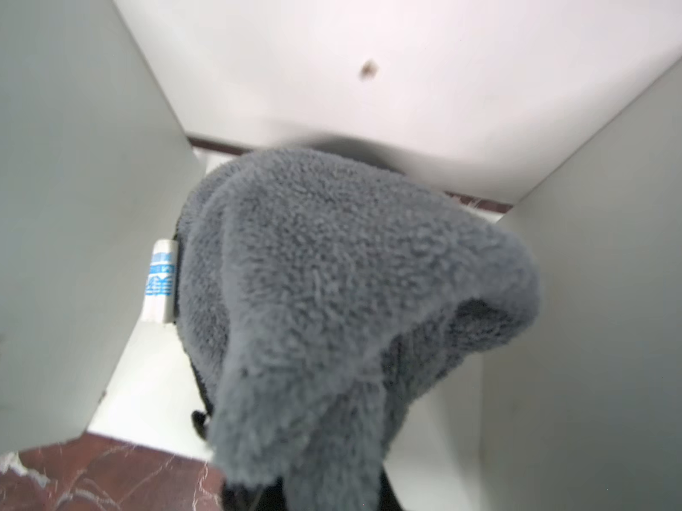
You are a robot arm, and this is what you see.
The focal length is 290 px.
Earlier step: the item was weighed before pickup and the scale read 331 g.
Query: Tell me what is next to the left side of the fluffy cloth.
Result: A small white object with blue printing is next to the left side of the cloth.
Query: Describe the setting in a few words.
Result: A white compartment with pale side panels
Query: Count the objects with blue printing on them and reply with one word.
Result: One
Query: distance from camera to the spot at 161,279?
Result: ~97mm
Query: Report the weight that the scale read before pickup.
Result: The scale read 331 g before pickup.
